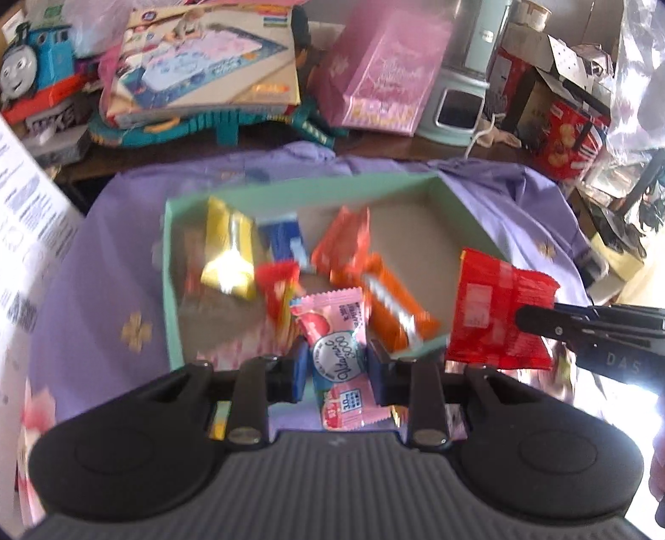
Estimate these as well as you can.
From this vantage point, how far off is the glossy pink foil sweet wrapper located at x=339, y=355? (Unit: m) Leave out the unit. 0.151
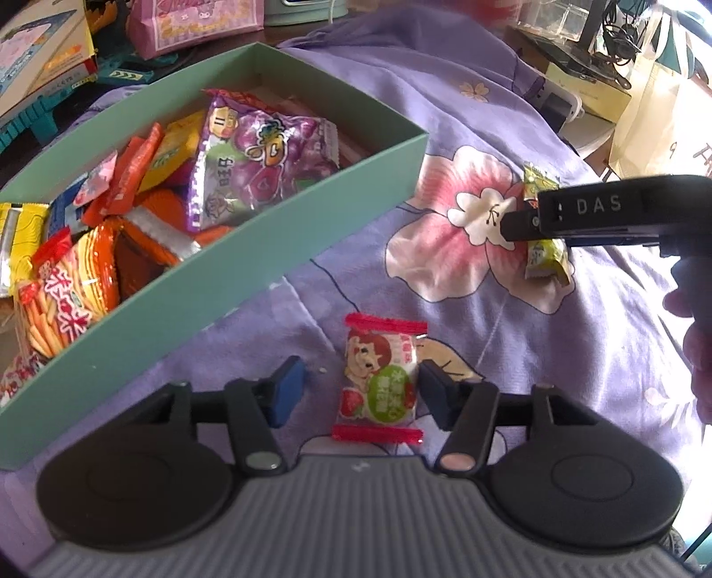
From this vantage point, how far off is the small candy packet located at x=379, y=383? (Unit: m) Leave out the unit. 0.143
